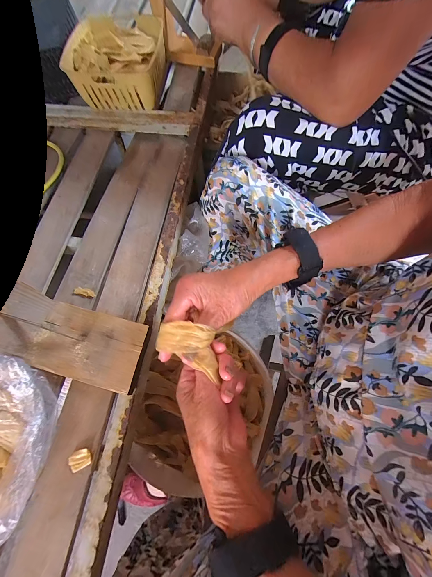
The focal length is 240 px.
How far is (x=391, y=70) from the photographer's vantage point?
1.055 feet

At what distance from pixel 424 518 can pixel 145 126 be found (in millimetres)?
651

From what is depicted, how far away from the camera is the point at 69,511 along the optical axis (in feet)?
0.841

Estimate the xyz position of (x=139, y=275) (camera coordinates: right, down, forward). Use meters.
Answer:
(-0.116, -0.019, 0.366)

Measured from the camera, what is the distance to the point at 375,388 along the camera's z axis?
8.27 inches

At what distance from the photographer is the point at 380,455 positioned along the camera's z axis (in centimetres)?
18.7

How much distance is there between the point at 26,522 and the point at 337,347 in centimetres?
37.8

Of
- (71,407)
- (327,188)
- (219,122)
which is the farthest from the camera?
(219,122)

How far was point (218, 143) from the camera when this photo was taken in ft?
1.999

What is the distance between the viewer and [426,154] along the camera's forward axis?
0.424 m

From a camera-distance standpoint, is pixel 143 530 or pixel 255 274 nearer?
pixel 255 274

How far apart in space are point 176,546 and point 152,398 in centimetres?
19.2

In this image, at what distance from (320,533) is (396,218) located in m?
0.315

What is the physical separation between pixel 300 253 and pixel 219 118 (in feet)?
2.271

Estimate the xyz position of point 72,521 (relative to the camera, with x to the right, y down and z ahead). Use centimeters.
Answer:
(-15.1, 24.5, 25.4)

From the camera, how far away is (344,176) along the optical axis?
445 mm

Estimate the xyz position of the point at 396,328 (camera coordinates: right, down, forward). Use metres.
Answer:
(0.163, 0.036, 0.218)

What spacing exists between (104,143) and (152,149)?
10.5 cm

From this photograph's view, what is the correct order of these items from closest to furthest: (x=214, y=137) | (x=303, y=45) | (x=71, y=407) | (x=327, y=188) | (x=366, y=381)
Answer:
1. (x=366, y=381)
2. (x=71, y=407)
3. (x=303, y=45)
4. (x=327, y=188)
5. (x=214, y=137)

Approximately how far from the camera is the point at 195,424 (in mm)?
217

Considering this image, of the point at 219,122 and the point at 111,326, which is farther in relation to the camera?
the point at 219,122

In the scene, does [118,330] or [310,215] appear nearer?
[118,330]

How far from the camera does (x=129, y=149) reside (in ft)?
1.606
